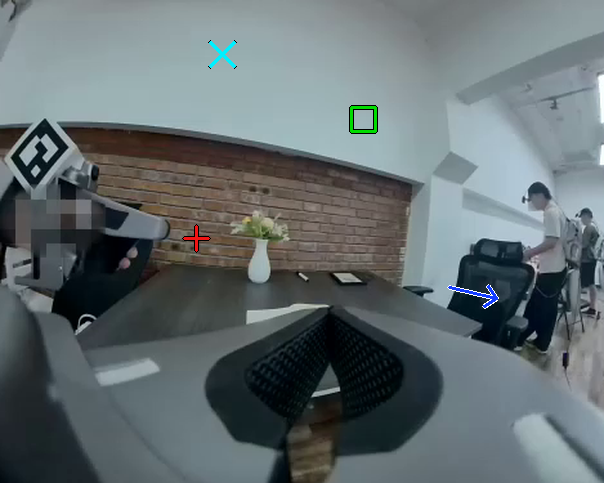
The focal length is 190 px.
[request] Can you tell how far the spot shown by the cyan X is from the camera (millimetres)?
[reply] approx. 749 mm
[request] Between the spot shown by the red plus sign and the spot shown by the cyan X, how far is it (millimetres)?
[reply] approx. 1021 mm
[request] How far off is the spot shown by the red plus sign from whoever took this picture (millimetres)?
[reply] approx. 1020 mm
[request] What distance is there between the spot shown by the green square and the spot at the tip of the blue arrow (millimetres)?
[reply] approx. 1432 mm
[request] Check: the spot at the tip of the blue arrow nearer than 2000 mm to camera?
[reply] yep
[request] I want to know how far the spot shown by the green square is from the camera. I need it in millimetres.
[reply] approx. 993 mm
